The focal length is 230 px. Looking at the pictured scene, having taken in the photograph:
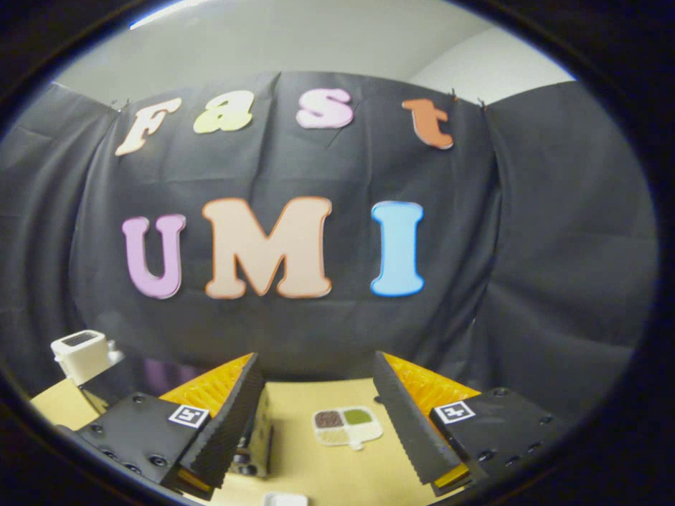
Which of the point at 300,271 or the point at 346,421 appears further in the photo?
the point at 300,271

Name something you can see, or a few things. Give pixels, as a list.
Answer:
- tan counter [315,469]

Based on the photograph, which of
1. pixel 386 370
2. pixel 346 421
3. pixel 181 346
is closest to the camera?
pixel 386 370

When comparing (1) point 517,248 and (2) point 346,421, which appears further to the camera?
(1) point 517,248

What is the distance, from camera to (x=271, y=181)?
0.662 m

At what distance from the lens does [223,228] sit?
63.5 cm

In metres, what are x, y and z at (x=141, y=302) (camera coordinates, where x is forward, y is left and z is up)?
(0.599, 0.688, -0.194)

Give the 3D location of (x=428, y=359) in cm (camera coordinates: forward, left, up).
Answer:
(73.9, -34.5, -44.3)

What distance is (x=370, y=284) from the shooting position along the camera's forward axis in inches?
27.32

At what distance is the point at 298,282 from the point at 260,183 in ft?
1.177

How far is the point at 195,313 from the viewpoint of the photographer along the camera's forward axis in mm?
628

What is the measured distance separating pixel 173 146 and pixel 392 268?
91.4 cm

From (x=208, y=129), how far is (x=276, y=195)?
0.421 metres

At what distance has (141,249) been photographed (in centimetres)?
60.2

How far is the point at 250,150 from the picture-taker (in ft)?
2.142

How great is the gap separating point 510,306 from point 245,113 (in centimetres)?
122.1

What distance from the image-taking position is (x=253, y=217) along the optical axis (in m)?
0.648

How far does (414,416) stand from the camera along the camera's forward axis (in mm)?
67
